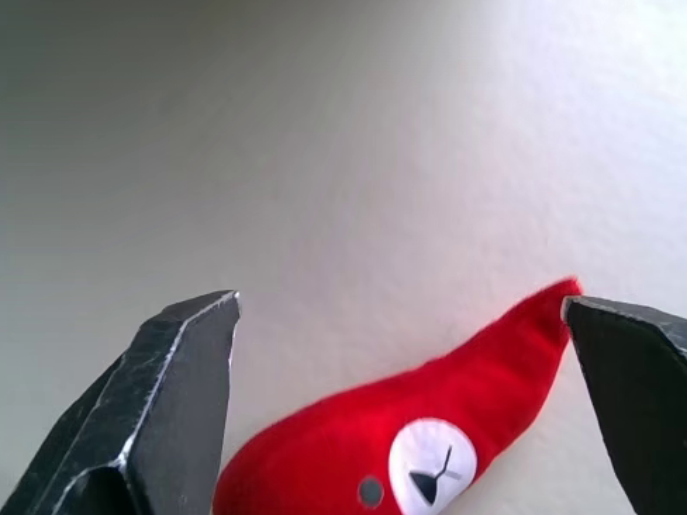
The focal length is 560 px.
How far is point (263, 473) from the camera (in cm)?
13.5
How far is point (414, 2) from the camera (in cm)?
22.2
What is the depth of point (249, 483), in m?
0.14
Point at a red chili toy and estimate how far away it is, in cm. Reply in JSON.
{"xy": [396, 450], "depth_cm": 14.0}
